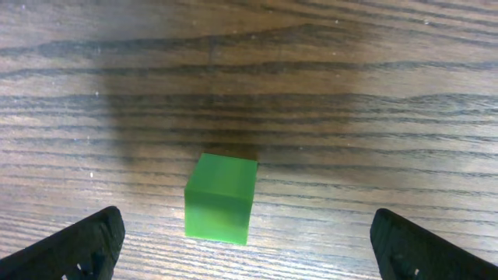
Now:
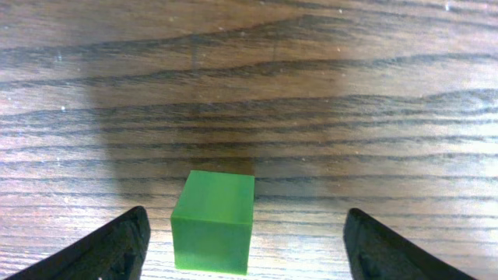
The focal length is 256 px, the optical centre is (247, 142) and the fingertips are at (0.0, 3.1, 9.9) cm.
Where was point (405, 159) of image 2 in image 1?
[390, 152]
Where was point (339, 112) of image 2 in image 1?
[333, 108]
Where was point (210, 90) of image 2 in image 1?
[222, 84]
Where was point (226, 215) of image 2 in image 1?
[231, 191]
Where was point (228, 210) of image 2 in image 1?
[232, 188]
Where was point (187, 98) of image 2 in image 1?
[202, 90]
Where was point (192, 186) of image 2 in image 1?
[202, 167]
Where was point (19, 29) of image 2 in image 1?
[67, 25]
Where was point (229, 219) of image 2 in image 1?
[233, 194]
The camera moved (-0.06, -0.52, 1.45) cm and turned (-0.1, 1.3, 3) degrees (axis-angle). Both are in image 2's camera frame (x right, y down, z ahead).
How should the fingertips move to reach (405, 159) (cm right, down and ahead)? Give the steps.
Match in image 1: (390, 152)
Lens distortion: small
With the camera's turn undone = (390, 152) rotated by (0.1, -1.3, -3) degrees = (383, 144)
Disparity in x = 383 - 405 = -22 px
Pixels from centre = 383 - 247 = 136 px
Depth = (focal length * move right - pixels from centre * move ahead) / disparity = (256 * (-0.06) - 136 * 1.45) / (-22) = (-15.36 - 197.2) / (-22) = -212.56 / (-22) = 9.7 cm
Right of the camera = (x - centre x) * depth / focal length = (405 - 247) * 9.7 / 256 = 6.0 cm
Down from the camera = (y - centre y) * depth / focal length = (159 - 142) * 9.7 / 256 = 0.6 cm
From the fingertips = (right, down, depth) - fingertips = (6.0, 0.6, 9.7) - (0.0, 3.1, 9.9) = (6.0, -2.5, -0.2) cm
Would closing now pinch that exact spot? no
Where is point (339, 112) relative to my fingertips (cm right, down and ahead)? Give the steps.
Match in image 1: (333, 108)
Lens distortion: small
With the camera's turn undone = (333, 108) rotated by (0.1, -1.3, -3) degrees = (325, 104)
Disparity in x = 325 - 339 = -14 px
Pixels from centre = 325 - 247 = 78 px
Depth = (focal length * move right - pixels from centre * move ahead) / disparity = (256 * (-0.06) - 78 * 1.45) / (-14) = (-15.36 - 113.1) / (-14) = -128.46 / (-14) = 9.2 cm
Right of the camera = (x - centre x) * depth / focal length = (339 - 247) * 9.2 / 256 = 3.3 cm
Down from the camera = (y - centre y) * depth / focal length = (112 - 142) * 9.2 / 256 = -1.1 cm
From the fingertips = (right, down, depth) - fingertips = (3.3, -1.1, 9.2) - (0.0, 3.1, 9.9) = (3.3, -4.2, -0.7) cm
Would closing now pinch that exact spot? no
